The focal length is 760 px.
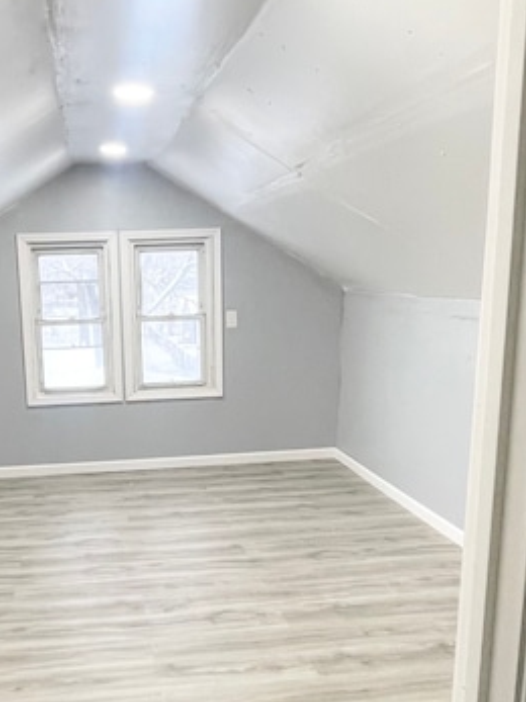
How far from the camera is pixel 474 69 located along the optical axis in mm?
1972

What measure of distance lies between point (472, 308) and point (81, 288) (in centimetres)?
287

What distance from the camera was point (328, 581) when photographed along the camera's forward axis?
3.71 metres

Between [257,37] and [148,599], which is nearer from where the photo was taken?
[257,37]

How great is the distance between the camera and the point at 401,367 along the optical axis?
502cm

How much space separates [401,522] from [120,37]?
10.5 feet

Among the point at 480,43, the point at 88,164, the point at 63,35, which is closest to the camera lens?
the point at 480,43

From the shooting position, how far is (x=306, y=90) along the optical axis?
2.63m

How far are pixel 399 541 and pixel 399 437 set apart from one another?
92 centimetres

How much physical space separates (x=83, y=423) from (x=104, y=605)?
8.00 ft

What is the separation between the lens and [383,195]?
3.27 metres

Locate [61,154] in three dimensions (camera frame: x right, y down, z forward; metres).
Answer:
(-1.28, -1.22, 4.77)

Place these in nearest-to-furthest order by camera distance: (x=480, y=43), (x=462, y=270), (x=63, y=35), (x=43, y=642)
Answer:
1. (x=480, y=43)
2. (x=63, y=35)
3. (x=43, y=642)
4. (x=462, y=270)

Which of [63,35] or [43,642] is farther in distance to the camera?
[43,642]

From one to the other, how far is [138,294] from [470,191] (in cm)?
340

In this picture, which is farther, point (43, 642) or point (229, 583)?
point (229, 583)

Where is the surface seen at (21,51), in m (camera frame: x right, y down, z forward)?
(-0.76, -0.92, 2.37)

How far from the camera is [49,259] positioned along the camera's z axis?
5.54 metres

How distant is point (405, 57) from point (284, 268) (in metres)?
3.85

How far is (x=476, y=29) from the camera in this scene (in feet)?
5.90

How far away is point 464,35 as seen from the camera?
1.85 m

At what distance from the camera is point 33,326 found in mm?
5500

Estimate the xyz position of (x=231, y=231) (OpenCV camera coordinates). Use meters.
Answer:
(-0.27, -0.86, 5.75)
